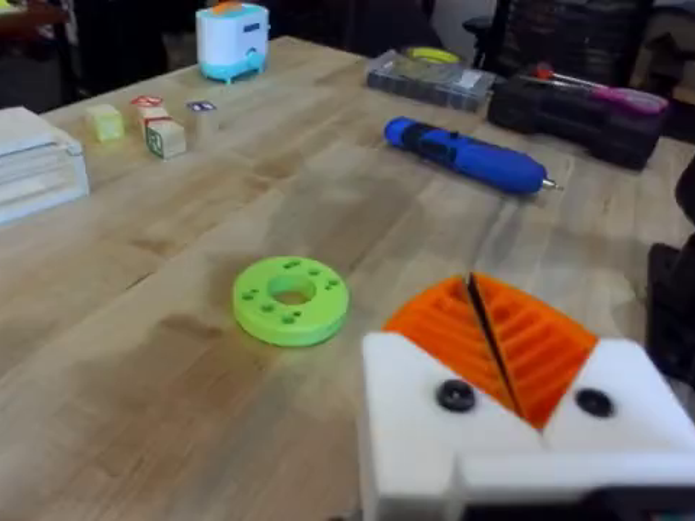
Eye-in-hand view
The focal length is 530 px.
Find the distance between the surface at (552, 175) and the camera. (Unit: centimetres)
About 67.3 centimetres

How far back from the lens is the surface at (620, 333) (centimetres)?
About 43.7 centimetres

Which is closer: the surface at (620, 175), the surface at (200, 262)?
The surface at (200, 262)

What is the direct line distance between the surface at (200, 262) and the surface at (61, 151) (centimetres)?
About 17.7 centimetres

